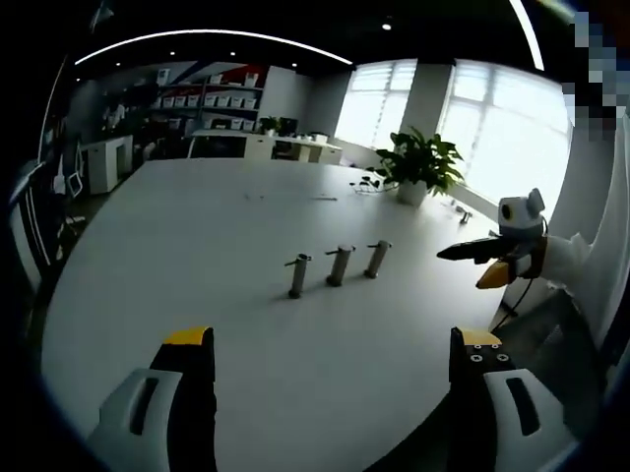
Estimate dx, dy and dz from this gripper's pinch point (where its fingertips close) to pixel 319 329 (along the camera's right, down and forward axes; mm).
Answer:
(-14, 49, 120)

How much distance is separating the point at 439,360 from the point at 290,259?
0.922 feet

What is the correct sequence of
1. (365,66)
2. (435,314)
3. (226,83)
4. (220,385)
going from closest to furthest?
(220,385) → (435,314) → (365,66) → (226,83)

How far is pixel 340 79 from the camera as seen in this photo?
150.13 inches

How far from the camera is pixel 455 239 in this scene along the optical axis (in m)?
0.666

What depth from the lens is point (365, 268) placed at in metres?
0.373

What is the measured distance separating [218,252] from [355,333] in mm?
246

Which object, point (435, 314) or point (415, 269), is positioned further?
point (415, 269)

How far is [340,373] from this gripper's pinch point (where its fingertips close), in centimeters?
11.1

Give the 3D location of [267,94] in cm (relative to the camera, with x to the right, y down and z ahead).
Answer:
(-158.9, -379.0, 428.3)

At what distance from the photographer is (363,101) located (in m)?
3.374

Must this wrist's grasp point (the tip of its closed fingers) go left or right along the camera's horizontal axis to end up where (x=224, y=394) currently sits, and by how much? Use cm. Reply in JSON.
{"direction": "left", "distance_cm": 9.9}

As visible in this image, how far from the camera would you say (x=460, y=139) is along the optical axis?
2.046m

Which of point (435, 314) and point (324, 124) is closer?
point (435, 314)

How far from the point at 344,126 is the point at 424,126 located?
79.05 inches

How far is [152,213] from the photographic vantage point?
0.343 m

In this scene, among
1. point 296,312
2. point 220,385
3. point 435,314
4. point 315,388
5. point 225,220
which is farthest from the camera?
point 225,220

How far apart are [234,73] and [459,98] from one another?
16.520 ft

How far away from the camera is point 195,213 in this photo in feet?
1.285

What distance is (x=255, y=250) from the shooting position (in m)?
0.341

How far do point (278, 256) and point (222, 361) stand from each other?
0.205m

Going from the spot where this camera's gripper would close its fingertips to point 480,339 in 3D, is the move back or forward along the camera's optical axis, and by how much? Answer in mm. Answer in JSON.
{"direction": "back", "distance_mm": 33}

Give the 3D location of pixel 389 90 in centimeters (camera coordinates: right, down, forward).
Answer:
(106.6, -262.7, 285.6)

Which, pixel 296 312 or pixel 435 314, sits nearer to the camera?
pixel 296 312

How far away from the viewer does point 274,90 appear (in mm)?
4313

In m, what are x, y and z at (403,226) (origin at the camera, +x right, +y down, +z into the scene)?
(0.232, -0.044, 0.619)

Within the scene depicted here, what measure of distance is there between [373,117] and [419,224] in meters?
3.384
